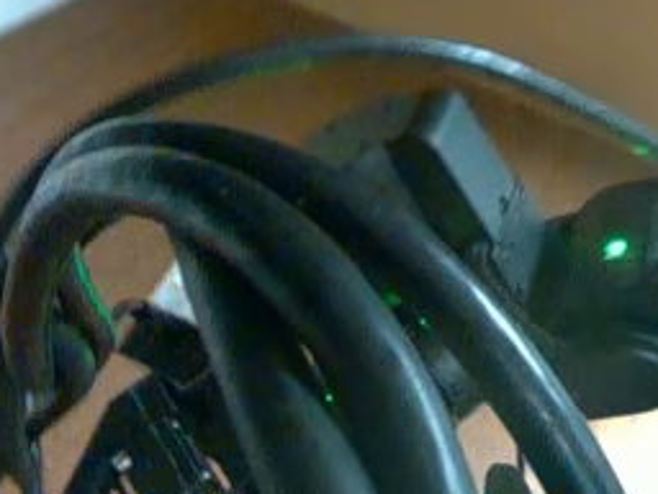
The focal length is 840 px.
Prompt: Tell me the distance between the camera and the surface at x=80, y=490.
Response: ~298mm

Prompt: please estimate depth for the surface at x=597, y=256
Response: ~296mm

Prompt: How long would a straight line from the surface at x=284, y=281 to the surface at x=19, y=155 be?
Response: ~700mm

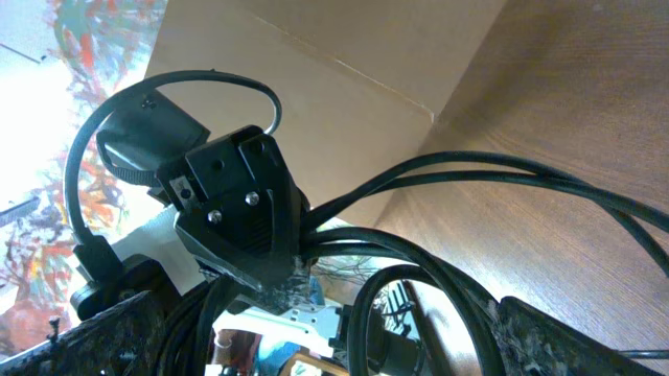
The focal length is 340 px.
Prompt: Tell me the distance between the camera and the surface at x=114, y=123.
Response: ~225mm

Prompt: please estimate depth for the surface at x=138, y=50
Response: ~2246mm

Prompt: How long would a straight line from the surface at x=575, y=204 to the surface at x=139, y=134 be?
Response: ~477mm

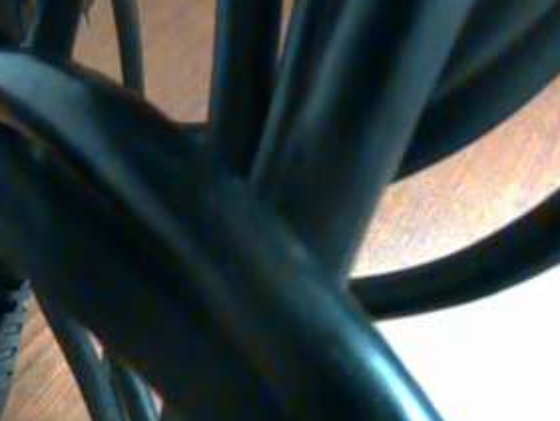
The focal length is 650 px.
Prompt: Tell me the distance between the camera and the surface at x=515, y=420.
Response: ~405mm

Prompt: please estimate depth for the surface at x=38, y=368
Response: ~322mm

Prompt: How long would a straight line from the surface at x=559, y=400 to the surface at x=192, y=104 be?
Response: ~302mm

